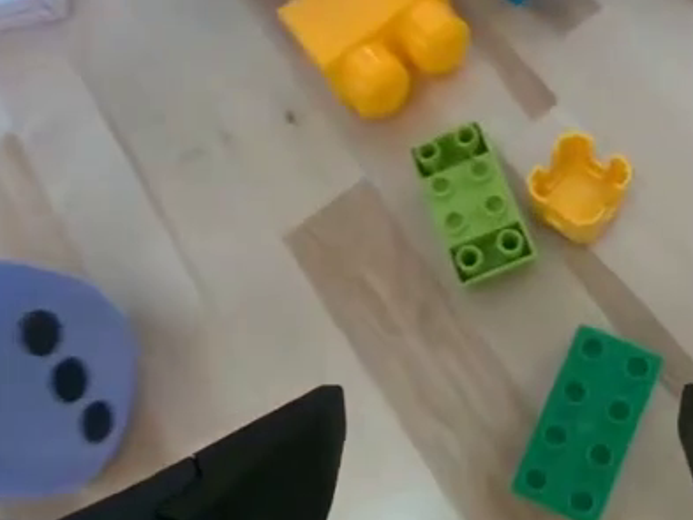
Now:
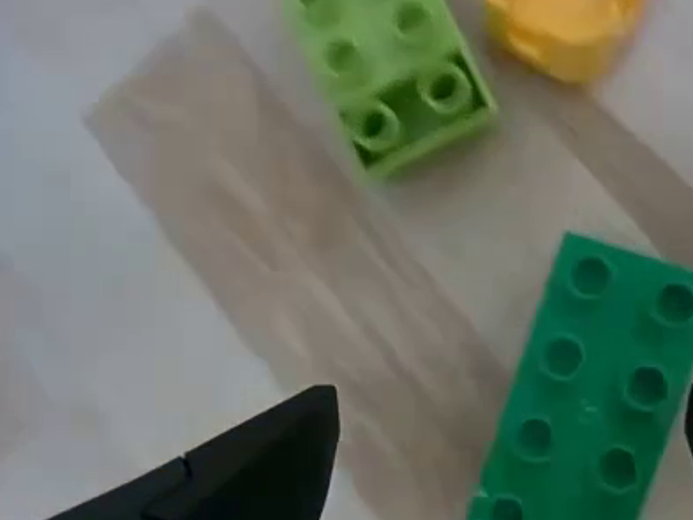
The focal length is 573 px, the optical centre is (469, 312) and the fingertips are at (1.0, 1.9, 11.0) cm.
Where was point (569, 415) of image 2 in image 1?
[576, 424]
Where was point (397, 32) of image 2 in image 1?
[485, 210]
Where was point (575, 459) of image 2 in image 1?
[578, 448]
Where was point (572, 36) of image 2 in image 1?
[579, 220]
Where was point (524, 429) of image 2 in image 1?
[549, 430]
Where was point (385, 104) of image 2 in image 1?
[476, 247]
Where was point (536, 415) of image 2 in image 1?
[558, 423]
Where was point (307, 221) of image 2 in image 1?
[416, 309]
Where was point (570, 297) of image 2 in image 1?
[581, 359]
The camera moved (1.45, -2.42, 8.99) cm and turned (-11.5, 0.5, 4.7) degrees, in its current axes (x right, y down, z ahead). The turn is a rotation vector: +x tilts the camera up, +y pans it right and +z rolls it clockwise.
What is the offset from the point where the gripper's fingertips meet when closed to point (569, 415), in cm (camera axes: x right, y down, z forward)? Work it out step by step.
Match in image 1: (576, 424)
Lens distortion: small
Corrected for the turn = (576, 424) rotated by (11.5, -0.5, -4.7) degrees = (573, 299)
Disparity in y = 299 - 415 = -116 px
Pixels from centre = 299 - 312 = -13 px
Depth = (focal length * move down - pixels from centre * move ahead) / disparity = (573 * (-2.42) - (-13) * 8.99) / (-116) = (-1386.66 - (-116.87)) / (-116) = -1269.79 / (-116) = 10.9 cm
Right of the camera = (x - centre x) * depth / focal length = (569 - 469) * 10.9 / 573 = 1.9 cm
Down from the camera = (y - centre y) * depth / focal length = (415 - 312) * 10.9 / 573 = 2.0 cm
From the fingertips = (right, down, depth) - fingertips = (1.9, 2.0, 10.9) - (1.0, 1.9, 11.0) = (0.9, 0.1, -0.1) cm
Is that point where the fingertips would close? yes
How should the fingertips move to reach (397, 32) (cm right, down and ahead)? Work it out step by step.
Match in image 1: (485, 210)
Lens distortion: small
Corrected for the turn = (485, 210) rotated by (11.5, -0.5, -4.7) degrees = (467, 85)
Disparity in x = 467 - 397 = 70 px
Pixels from centre = 467 - 469 = -2 px
Depth = (focal length * move right - pixels from centre * move ahead) / disparity = (573 * 1.45 - (-2) * 8.99) / 70 = (830.85 - (-17.98)) / 70 = 848.83 / 70 = 12.1 cm
Right of the camera = (x - centre x) * depth / focal length = (397 - 469) * 12.1 / 573 = -1.5 cm
Down from the camera = (y - centre y) * depth / focal length = (32 - 312) * 12.1 / 573 = -5.9 cm
From the fingertips = (right, down, depth) - fingertips = (-1.5, -5.9, 12.1) - (1.0, 1.9, 11.0) = (-2.5, -7.8, 1.1) cm
Is that point where the fingertips would close? no
